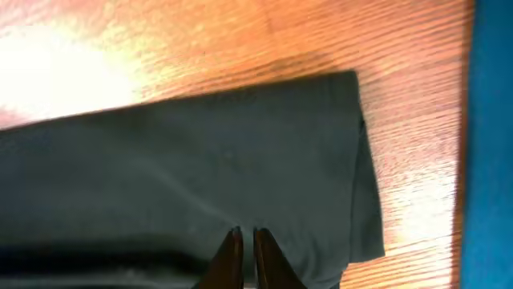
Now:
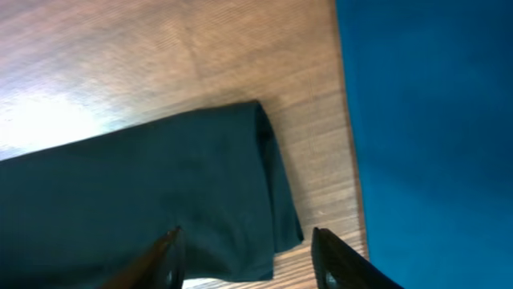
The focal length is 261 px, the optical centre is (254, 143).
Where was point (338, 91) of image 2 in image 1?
[458, 58]
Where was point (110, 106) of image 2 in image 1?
[141, 65]
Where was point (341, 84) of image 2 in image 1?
[465, 48]
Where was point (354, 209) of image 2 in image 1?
[450, 211]
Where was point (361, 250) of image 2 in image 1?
[449, 258]
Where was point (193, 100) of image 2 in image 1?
[258, 62]
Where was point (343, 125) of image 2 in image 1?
[455, 105]
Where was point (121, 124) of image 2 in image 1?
[156, 90]
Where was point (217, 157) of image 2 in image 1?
[285, 140]
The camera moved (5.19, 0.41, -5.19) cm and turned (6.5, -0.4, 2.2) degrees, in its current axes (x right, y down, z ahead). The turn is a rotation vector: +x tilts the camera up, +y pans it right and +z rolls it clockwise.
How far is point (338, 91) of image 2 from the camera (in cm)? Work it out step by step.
Match in image 1: (458, 58)
Lens distortion: small
Without the rotation = (458, 58) rotated by (-6.5, 0.4, -2.2) degrees = (452, 82)
Disparity in x = 452 − 338 = 114 px
Pixels from centre = 452 − 254 = 198 px
Depth = (focal length × move right − pixels from centre × move ahead) / disparity = (261 × 5.19 − 198 × (-5.19)) / 114 = (1354.59 − (-1027.62)) / 114 = 2382.21 / 114 = 20.9 cm
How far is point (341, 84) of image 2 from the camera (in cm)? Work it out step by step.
Match in image 1: (465, 48)
Lens distortion: small
Without the rotation = (465, 48) rotated by (-6.5, 0.4, -2.2) degrees = (457, 72)
Disparity in x = 457 − 341 = 116 px
Pixels from centre = 457 − 254 = 203 px
Depth = (focal length × move right − pixels from centre × move ahead) / disparity = (261 × 5.19 − 203 × (-5.19)) / 116 = (1354.59 − (-1053.57)) / 116 = 2408.16 / 116 = 20.8 cm
